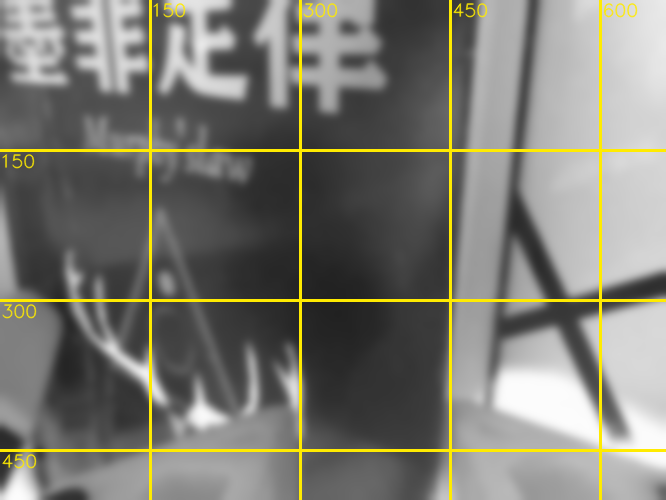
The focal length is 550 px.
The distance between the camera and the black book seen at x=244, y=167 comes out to 104 millimetres.
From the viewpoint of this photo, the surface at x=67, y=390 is 175 millimetres away.
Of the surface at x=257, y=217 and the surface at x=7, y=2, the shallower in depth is the surface at x=257, y=217.
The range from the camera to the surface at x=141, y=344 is 142 millimetres.
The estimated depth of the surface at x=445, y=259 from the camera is 85 millimetres.
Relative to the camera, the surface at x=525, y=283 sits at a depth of 98 millimetres.
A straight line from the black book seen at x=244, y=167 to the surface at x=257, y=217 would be 10 millimetres long.
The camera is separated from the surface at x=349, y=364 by 101 millimetres.
